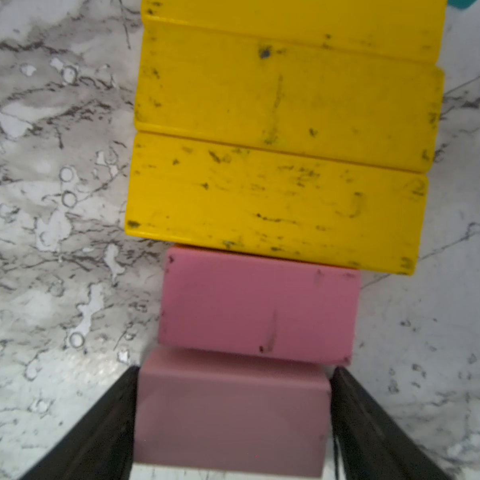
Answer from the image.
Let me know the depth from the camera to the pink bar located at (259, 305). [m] 0.082 meters
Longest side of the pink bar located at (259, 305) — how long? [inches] 2.3 inches
